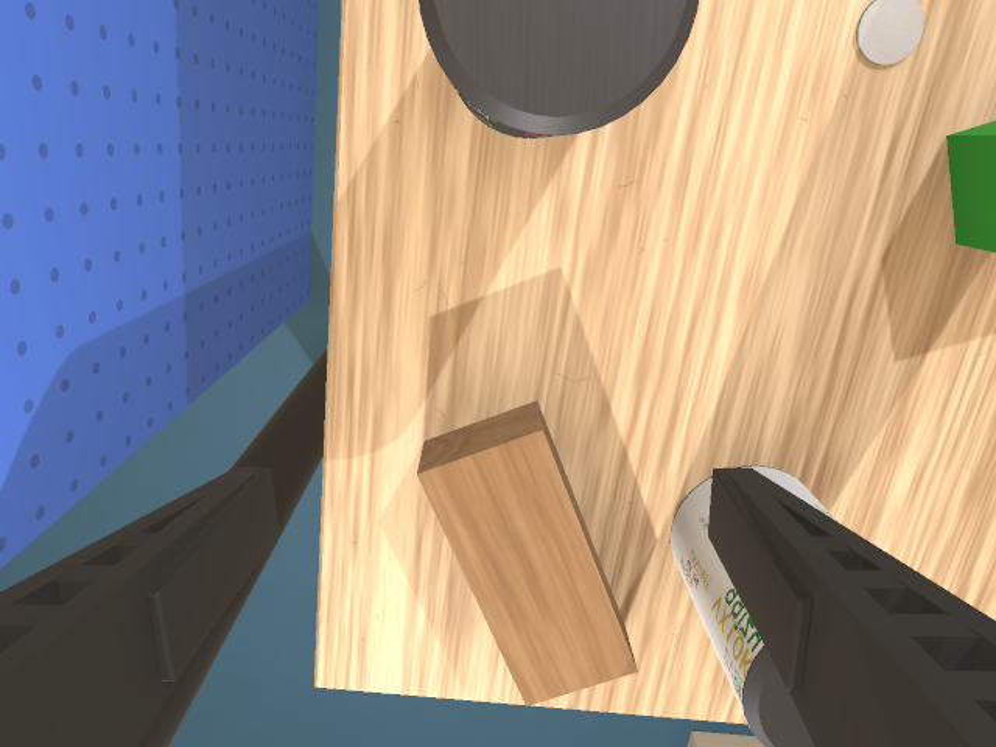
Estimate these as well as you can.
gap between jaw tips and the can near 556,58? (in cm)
11 cm.
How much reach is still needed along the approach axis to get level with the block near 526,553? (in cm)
17 cm.
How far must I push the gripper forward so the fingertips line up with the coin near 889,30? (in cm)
19 cm.
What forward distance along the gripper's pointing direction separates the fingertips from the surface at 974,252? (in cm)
20 cm.
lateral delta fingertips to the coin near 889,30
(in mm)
148 mm to the right.
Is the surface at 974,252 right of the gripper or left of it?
Right.
